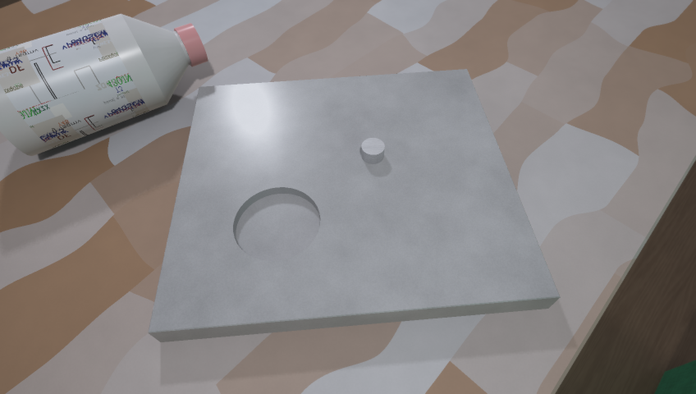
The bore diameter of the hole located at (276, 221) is 2.1 inches.
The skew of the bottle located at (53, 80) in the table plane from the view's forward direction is 59°.
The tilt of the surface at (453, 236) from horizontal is 0°.
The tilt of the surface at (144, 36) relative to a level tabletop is 45°.
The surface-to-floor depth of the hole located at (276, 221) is 0.3 inches.
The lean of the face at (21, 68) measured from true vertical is 65°.
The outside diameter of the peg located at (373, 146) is 0.6 inches.
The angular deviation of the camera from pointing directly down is 36°.
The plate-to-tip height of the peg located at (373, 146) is 0.4 inches.
